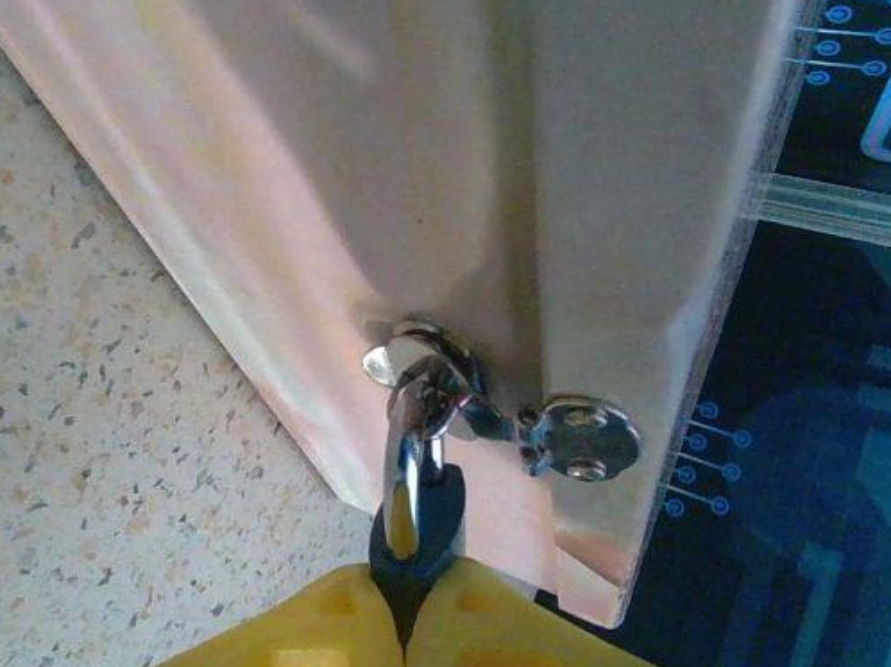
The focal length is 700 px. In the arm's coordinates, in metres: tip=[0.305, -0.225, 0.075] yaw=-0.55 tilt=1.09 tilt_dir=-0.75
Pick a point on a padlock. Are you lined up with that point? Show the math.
Padlock: at (415, 515)
Spot straight below the gripper: (75, 448)
Gap right in the picture ≈ 0.004 m
Gap up in the picture ≈ 0.014 m (measured in the arm's xy plane; from this camera angle, the point appears below the landing spot)
Picture right, in the arm's axes = (cos(yaw), sin(yaw)) = (cos(-0.55), sin(-0.55)) = (0.853, -0.523)
Picture up, in the arm's axes = (-sin(yaw), cos(yaw)) = (0.523, 0.853)
Move = gap right × picture right + gap up × picture up = 0.004 × (0.853, -0.523) + 0.014 × (0.523, 0.853) = (0.011, 0.010) m
Target = tip + move = (0.305, -0.225) + (0.011, 0.010) = (0.316, -0.215) m
Length of the move = √(0.011² + 0.010²) = 0.015 m
Lined up (within 0.02 m)? 0.015 < 0.02, so yes
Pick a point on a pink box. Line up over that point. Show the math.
Pink box: at (539, 140)
Spot straight below the gripper: (75, 448)
Gap right in the picture ≈ 0.007 m
Gap up in the picture ≈ 0.064 m
Picture right, in the arm's axes = (cos(yaw), sin(yaw)) = (cos(-0.55), sin(-0.55)) = (0.853, -0.523)
Picture up, in the arm's axes = (-sin(yaw), cos(yaw)) = (0.523, 0.853)
Move = gap right × picture right + gap up × picture up = 0.007 × (0.853, -0.523) + 0.064 × (0.523, 0.853) = (0.039, 0.051) m
Target = tip + move = (0.305, -0.225) + (0.039, 0.051) = (0.344, -0.174) m
Length of the move = √(0.039² + 0.051²) = 0.064 m
Lined up already (within 0.02 m)? 0.064 ≥ 0.02, so no
